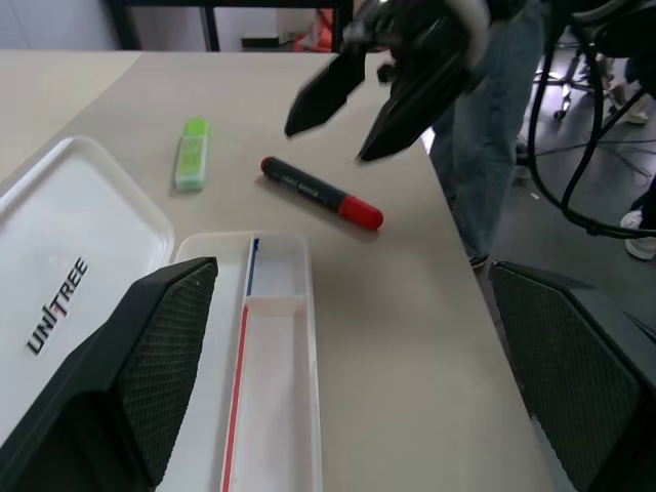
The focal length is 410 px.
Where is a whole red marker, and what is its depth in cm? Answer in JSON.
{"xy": [321, 193], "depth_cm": 31.8}
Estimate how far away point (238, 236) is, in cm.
28.7
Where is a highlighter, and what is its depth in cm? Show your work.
Location: (192, 154)
Edge pixels: (177, 153), (206, 156)
Size in pixels = sqrt((206 - 177)^2 + (156 - 153)^2) = 29 px
Physical size ≈ 2.7 cm
Distance from the camera = focal length * physical size / size in pixels = 410 * 2.7 / 29 = 38.2 cm
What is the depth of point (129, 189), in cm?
23.0
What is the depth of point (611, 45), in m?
0.267
